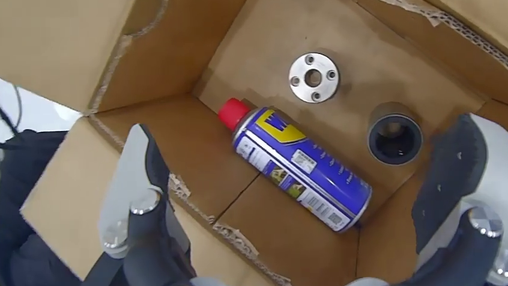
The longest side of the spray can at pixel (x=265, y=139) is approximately 21.7 cm.
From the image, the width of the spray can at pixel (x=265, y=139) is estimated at 6.6 cm.
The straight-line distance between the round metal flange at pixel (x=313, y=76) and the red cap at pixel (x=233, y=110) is 11.2 cm.
